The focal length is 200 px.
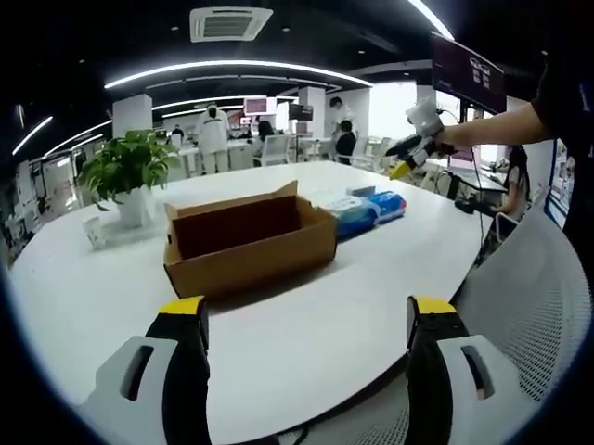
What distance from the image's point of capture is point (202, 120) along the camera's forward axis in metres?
2.304

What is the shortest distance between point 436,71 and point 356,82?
6016mm

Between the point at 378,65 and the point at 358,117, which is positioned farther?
the point at 358,117

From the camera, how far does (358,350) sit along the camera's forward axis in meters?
0.199

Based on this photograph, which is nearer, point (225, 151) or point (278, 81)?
point (225, 151)

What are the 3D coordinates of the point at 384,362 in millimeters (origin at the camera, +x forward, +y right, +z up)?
(177, 99, -184)

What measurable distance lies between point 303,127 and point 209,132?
225.1cm

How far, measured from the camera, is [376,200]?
523mm

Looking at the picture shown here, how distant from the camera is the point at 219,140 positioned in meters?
2.502

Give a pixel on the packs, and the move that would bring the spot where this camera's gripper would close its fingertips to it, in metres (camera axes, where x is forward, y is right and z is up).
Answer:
(367, 209), offset (0.345, 0.156, 0.064)

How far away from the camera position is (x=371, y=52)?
3.290 metres

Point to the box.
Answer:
(249, 240)

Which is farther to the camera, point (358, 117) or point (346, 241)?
point (358, 117)

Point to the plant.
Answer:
[127,171]

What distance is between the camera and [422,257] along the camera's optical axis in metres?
0.372

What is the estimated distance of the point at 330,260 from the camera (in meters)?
0.373

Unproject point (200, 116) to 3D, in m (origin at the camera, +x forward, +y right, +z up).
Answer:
(2.306, -1.514, 1.428)

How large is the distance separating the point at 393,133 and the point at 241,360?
6021mm

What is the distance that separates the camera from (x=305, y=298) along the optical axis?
28.9 centimetres

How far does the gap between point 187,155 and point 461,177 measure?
343.9 cm
